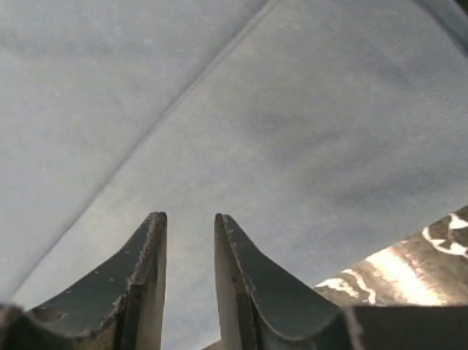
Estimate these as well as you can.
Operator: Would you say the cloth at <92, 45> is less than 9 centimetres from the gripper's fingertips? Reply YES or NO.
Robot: NO.
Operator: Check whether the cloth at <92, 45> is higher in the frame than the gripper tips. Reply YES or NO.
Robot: YES.
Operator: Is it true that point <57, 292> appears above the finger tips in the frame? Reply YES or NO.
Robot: NO.
